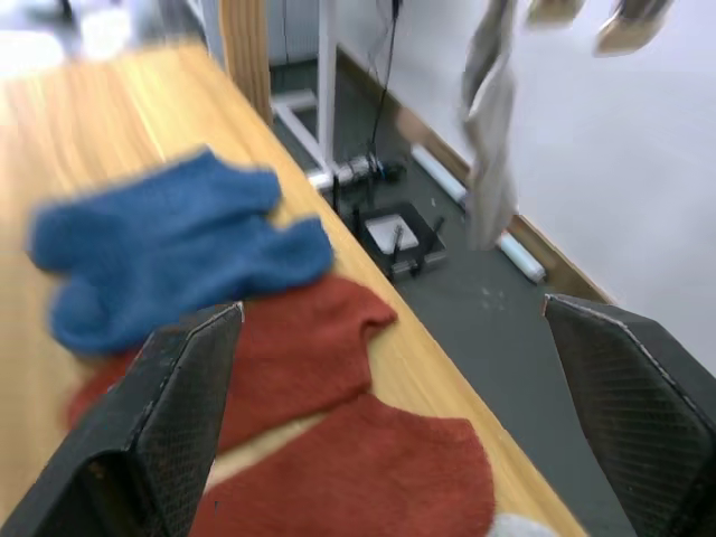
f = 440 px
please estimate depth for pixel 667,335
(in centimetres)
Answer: 7.3
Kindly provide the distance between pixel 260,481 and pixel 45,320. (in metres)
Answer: 0.170
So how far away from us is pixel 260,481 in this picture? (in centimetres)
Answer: 20.7
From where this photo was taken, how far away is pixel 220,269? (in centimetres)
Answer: 28.1
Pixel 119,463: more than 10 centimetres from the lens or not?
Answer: no
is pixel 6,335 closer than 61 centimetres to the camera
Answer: yes
